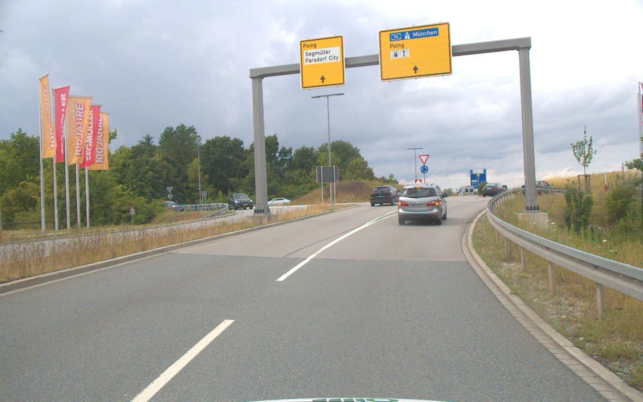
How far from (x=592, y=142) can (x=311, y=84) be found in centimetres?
2416

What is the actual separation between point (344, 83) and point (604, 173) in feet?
184

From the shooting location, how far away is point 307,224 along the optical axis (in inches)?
917

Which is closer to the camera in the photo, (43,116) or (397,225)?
(397,225)

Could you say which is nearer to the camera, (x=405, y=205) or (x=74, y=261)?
(x=74, y=261)

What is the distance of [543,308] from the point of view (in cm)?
707

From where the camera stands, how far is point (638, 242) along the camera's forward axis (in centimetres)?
2748

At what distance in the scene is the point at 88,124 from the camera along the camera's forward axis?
33.1 meters

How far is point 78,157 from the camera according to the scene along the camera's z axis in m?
32.9

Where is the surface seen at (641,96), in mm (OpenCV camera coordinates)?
(20273, -6202, 34810)

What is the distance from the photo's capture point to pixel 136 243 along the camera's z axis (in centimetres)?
1355

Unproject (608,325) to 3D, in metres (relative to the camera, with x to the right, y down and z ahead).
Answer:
(3.11, 1.35, 5.98)

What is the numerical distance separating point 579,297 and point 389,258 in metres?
5.01

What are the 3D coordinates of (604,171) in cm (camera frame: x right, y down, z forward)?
(3483, -317, 6784)

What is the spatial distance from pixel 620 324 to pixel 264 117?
798 inches

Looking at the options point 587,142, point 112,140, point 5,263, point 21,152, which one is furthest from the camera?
point 21,152

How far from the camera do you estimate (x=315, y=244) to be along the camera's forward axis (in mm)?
15999

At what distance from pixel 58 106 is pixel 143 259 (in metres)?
22.7

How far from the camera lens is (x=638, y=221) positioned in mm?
27595

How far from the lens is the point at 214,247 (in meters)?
14.7

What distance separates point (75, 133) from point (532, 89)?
26.3 metres

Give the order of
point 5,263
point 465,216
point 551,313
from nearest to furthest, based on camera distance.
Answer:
point 551,313, point 5,263, point 465,216

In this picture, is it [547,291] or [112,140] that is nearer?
[547,291]
